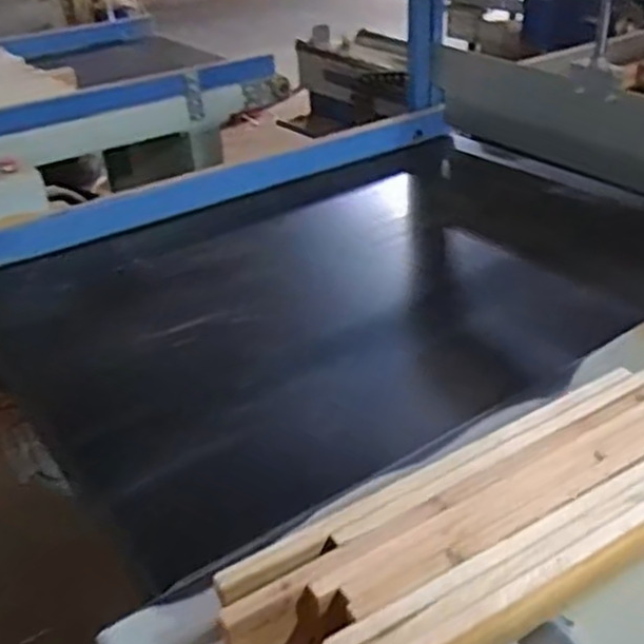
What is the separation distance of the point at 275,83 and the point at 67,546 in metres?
1.379

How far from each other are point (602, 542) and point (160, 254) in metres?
0.926

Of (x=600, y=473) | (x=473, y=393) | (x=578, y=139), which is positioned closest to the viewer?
(x=600, y=473)

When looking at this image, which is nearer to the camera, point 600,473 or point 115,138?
point 600,473

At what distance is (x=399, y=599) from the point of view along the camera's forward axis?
632 mm

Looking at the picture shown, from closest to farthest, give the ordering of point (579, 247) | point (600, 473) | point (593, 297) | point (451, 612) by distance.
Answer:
1. point (451, 612)
2. point (600, 473)
3. point (593, 297)
4. point (579, 247)

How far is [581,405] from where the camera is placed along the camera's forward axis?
2.692 ft

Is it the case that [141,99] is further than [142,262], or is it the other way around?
[141,99]

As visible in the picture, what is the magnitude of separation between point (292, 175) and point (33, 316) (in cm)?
58.9

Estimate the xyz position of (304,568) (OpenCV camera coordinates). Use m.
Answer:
(-0.015, 0.211, 0.663)

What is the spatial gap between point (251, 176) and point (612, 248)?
706mm

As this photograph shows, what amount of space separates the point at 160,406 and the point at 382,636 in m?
0.533

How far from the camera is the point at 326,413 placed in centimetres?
101.7

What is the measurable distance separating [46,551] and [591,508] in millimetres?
1482

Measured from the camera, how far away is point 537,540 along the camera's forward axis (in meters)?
0.674

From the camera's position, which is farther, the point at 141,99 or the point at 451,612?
the point at 141,99

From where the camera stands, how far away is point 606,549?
66.8 cm

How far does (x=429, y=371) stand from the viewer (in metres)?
1.053

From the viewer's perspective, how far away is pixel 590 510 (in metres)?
0.697

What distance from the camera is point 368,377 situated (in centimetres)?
104.3

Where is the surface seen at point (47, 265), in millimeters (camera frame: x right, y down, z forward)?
(-468, -97, 1369)

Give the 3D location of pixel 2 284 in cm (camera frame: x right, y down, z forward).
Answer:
(-52.4, -6.2, 131.8)

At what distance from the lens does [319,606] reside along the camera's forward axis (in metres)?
0.638
